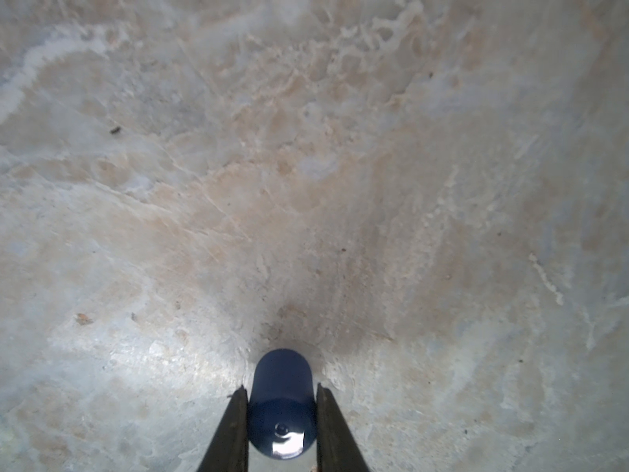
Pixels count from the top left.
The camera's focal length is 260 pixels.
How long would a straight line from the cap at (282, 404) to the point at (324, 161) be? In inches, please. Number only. 3.0
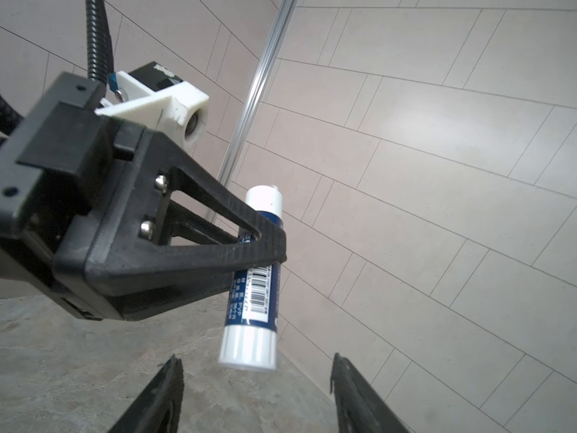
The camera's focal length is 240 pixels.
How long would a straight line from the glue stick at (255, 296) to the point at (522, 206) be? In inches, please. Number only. 23.4
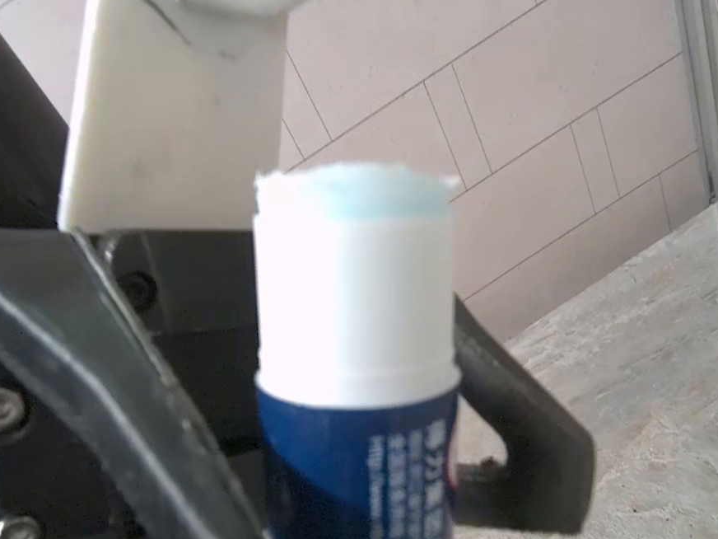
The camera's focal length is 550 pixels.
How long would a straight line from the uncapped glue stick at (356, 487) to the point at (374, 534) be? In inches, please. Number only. 0.2
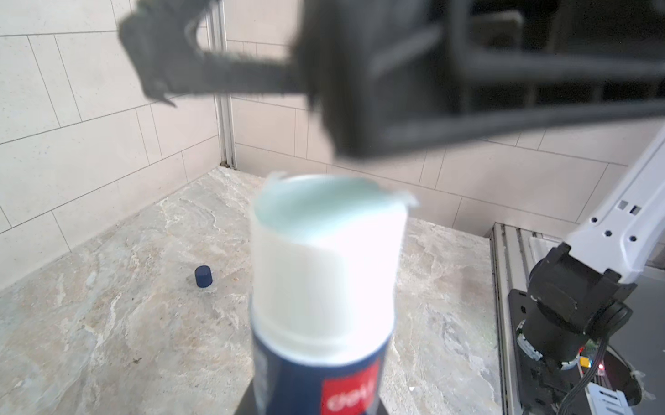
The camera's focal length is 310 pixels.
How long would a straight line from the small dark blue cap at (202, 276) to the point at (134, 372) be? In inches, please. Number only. 6.0
